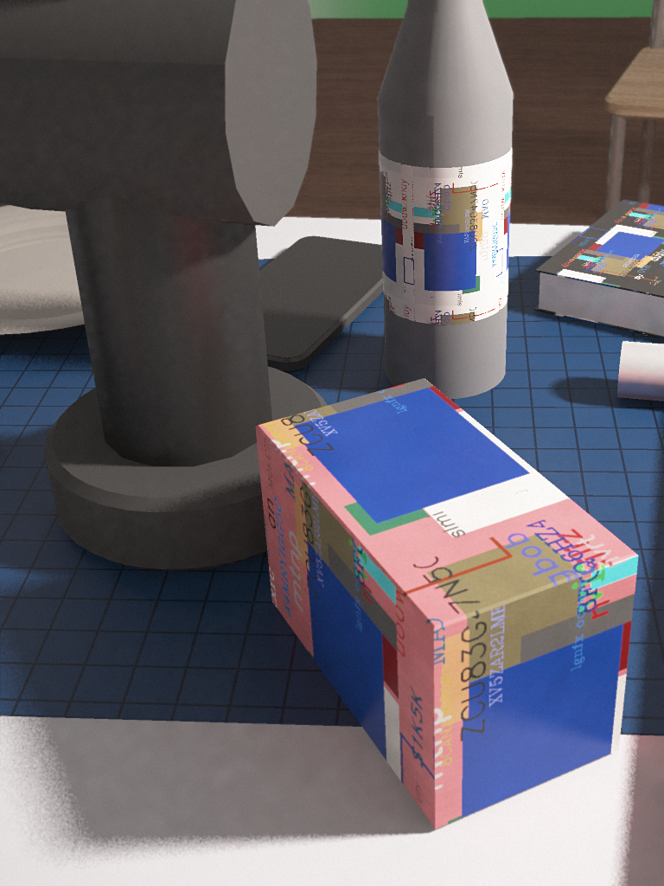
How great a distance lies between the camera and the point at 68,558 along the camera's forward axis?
1.610ft

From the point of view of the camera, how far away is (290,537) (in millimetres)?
416

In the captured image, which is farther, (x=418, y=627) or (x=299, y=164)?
(x=299, y=164)

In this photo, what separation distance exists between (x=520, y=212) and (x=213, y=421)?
264.1 cm

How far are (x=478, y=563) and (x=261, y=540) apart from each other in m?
0.149

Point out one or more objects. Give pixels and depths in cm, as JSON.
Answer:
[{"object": "box", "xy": [447, 594], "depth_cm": 33.5}]

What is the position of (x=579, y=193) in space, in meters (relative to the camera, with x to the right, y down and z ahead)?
(0.631, -0.636, 3.094)

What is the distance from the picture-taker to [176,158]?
39.8 cm

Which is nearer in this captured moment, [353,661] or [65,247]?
[353,661]

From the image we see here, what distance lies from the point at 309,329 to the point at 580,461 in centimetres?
17.6

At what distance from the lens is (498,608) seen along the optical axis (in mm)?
331

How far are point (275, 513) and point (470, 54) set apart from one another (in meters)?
0.221

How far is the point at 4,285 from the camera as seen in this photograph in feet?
2.361

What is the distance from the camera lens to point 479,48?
1.681 ft

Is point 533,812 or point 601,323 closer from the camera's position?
point 533,812

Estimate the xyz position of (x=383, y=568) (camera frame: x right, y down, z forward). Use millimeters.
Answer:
(15, 36, 346)

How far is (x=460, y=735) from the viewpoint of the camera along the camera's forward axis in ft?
1.142

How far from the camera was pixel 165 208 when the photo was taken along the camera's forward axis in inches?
16.66
